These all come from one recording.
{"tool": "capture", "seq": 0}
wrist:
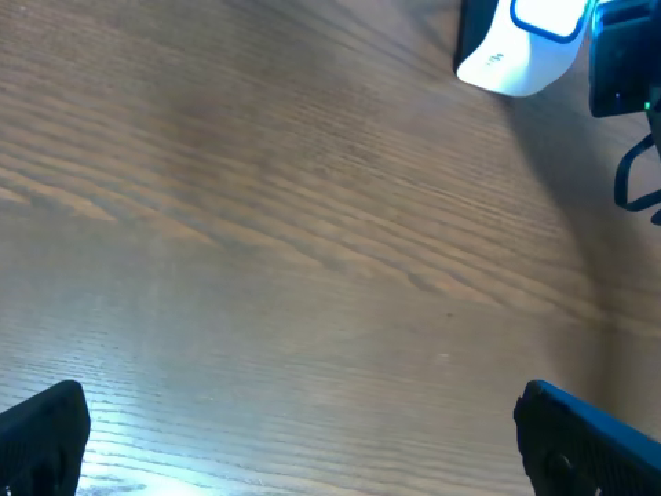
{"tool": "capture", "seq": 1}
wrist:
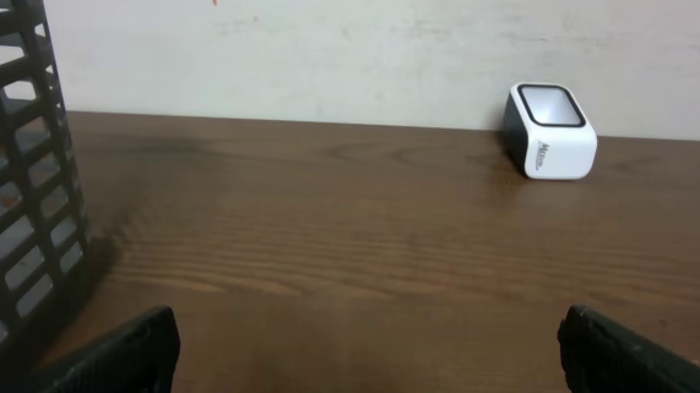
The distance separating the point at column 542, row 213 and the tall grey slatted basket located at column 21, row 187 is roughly 45.3 centimeters.
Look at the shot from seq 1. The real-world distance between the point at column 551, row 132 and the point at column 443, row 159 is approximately 13.6 centimeters.
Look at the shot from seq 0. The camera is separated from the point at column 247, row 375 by 34.7 centimeters.
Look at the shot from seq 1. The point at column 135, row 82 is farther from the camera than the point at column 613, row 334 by 53.3 centimeters.
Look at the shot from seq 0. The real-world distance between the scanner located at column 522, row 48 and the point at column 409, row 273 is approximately 21.0 centimeters.
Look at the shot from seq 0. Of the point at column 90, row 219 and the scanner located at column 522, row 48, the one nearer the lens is the point at column 90, row 219.
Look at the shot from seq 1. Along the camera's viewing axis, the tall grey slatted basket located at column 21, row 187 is 24.7 centimeters out.
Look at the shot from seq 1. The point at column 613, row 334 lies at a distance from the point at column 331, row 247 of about 31.3 centimeters.
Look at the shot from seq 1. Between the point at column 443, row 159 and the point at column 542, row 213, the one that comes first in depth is the point at column 542, row 213.
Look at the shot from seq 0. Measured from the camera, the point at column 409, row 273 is 40.0 centimeters away.
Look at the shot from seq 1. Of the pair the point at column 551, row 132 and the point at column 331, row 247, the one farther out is the point at column 551, row 132.
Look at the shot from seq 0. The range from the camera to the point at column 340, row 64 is 38.8 centimeters.
